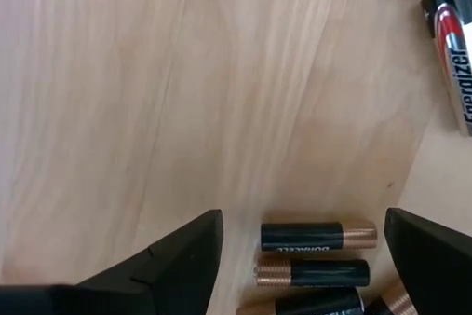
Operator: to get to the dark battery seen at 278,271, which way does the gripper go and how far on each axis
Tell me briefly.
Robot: 9 mm to the left, 18 mm down and 5 mm back.
